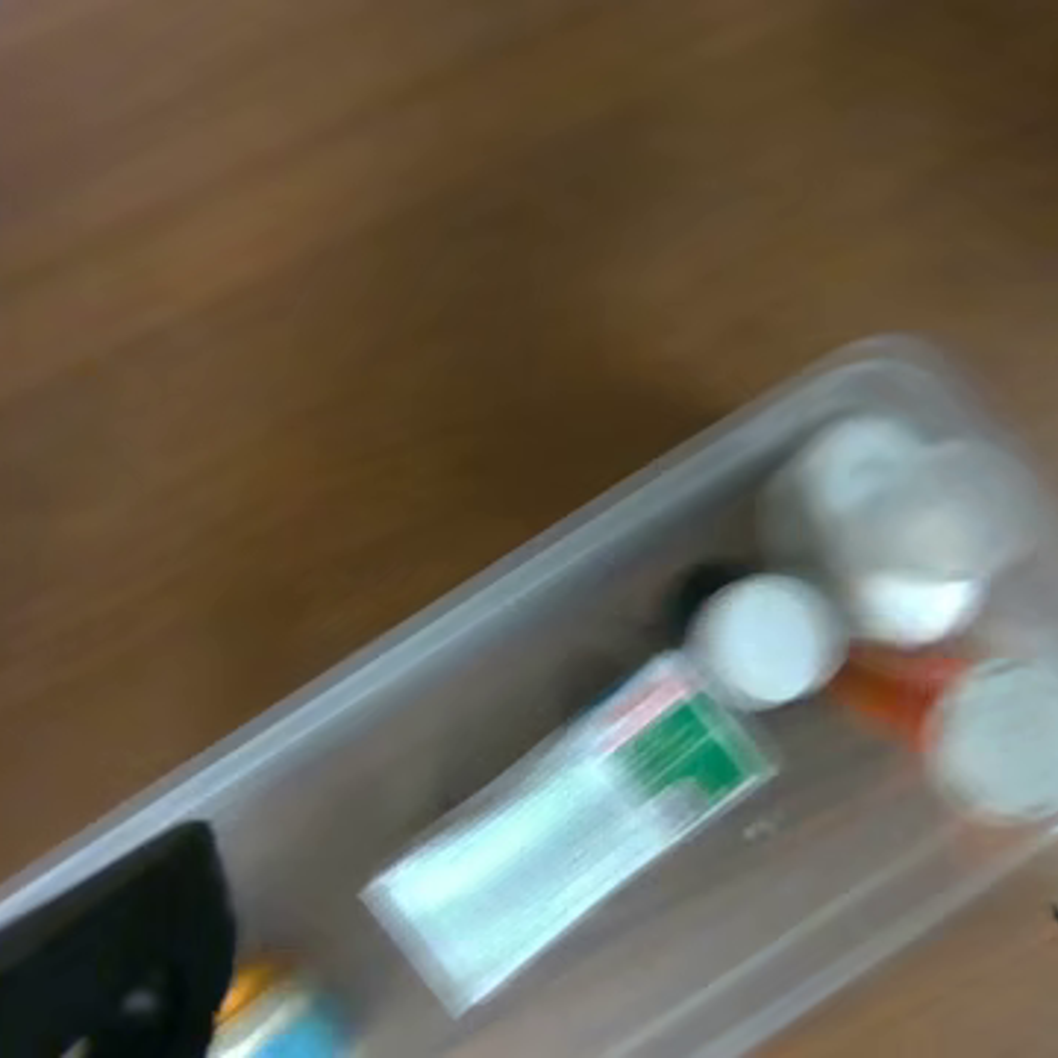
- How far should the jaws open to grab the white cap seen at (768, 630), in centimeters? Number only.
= 3.2
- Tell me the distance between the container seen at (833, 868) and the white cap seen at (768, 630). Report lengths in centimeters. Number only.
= 15.0
